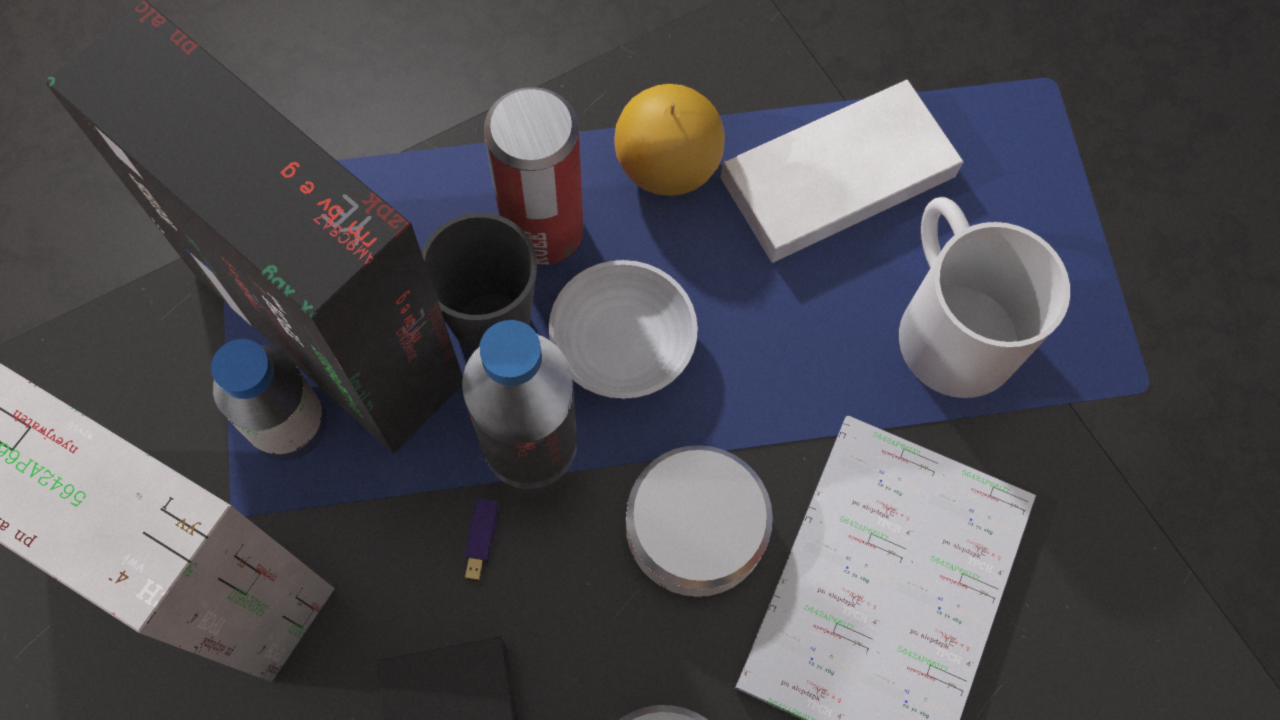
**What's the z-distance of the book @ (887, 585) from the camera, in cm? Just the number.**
71.3

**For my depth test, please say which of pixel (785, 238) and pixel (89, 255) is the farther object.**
pixel (89, 255)

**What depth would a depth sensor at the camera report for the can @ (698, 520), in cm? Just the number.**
69.9

